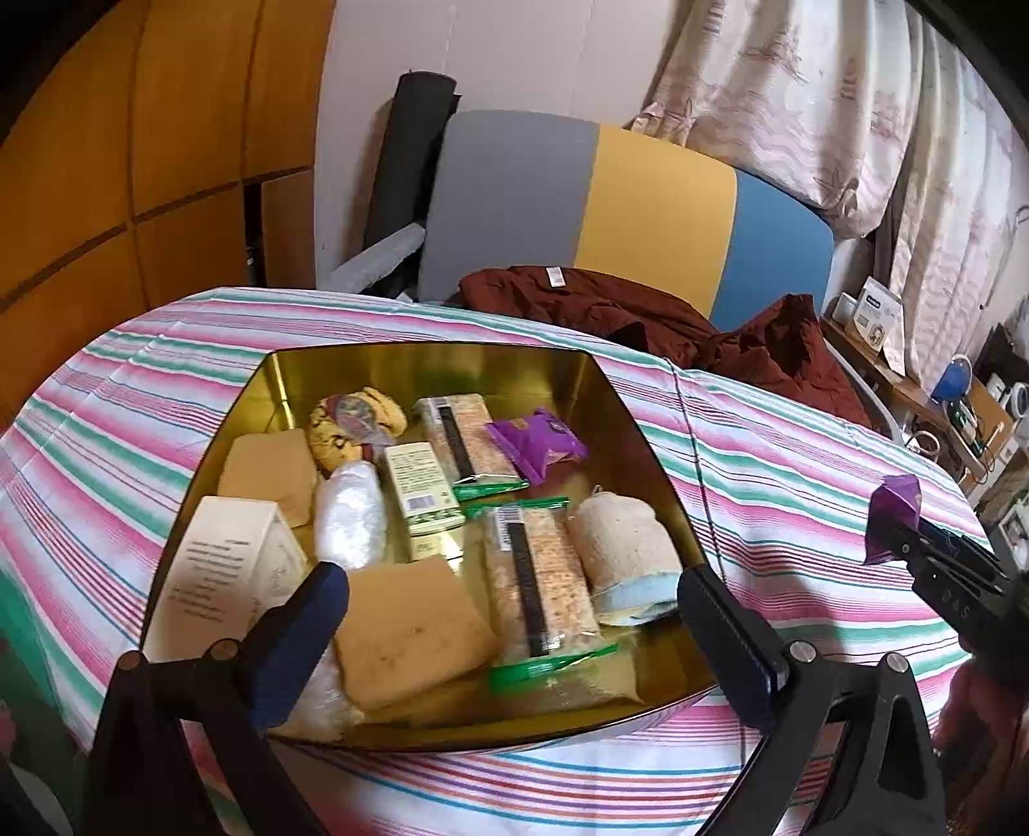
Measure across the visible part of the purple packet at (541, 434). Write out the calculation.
Physical size ≈ 4.7 cm
Edges: (511, 461), (559, 420)
Size in pixels = sqrt((559 - 511)^2 + (461 - 420)^2) = 63 px
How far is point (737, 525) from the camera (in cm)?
28.0
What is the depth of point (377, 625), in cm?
15.0
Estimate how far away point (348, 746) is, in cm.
10.1
